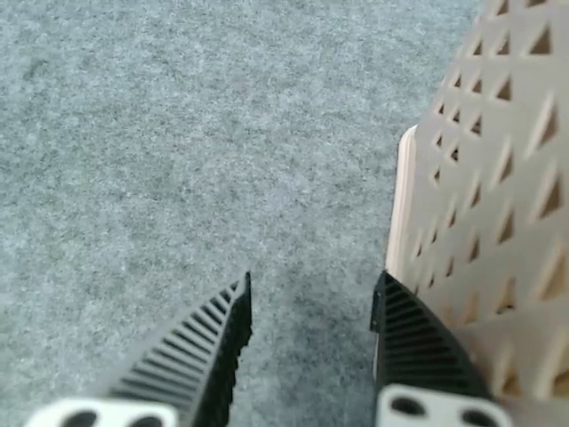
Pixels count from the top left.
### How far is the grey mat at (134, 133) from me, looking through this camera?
About 0.183 meters from the camera.

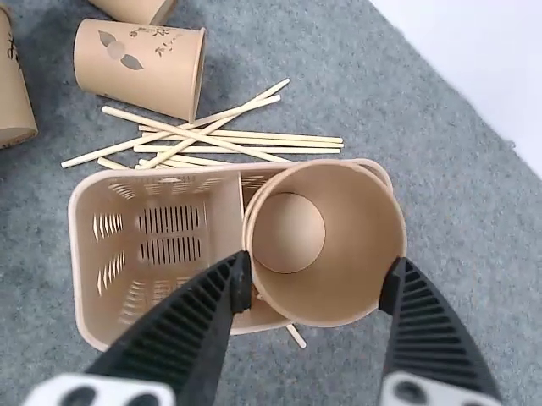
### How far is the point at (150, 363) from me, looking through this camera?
About 0.084 meters from the camera.

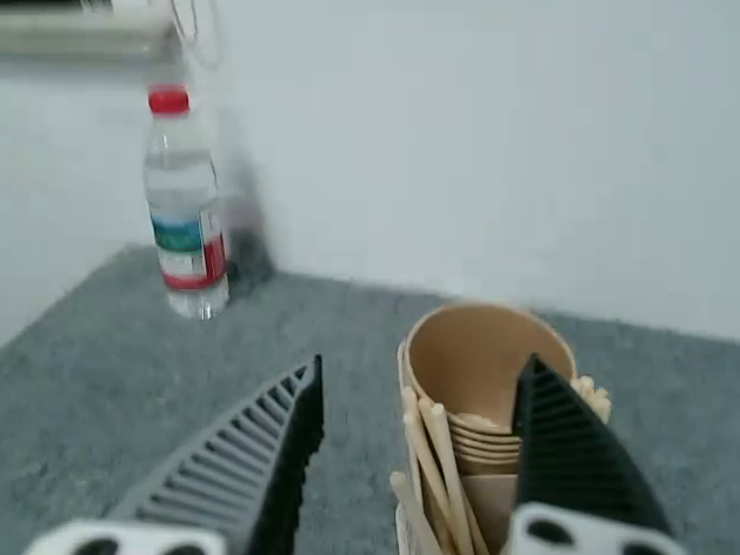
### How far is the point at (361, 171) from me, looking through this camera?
About 0.491 meters from the camera.

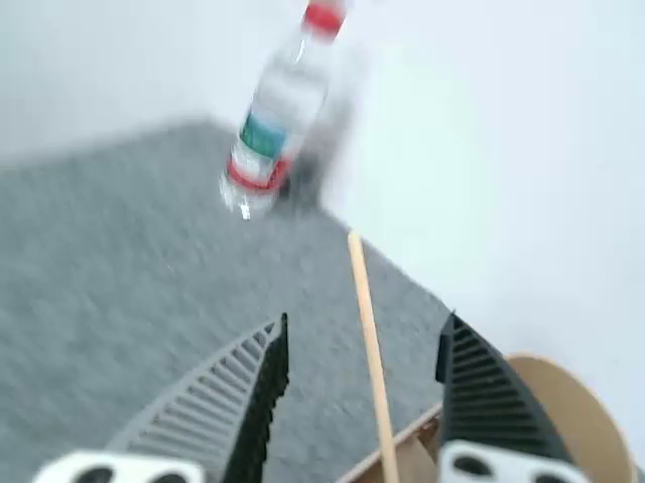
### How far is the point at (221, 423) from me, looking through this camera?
About 0.086 meters from the camera.

